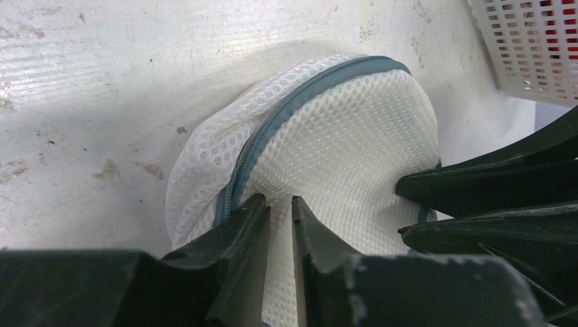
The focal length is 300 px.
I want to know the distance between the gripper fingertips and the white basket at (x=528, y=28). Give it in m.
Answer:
about 0.286 m
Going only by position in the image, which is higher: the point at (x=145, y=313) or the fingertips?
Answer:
the fingertips
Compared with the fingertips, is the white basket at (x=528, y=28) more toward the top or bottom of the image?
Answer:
top
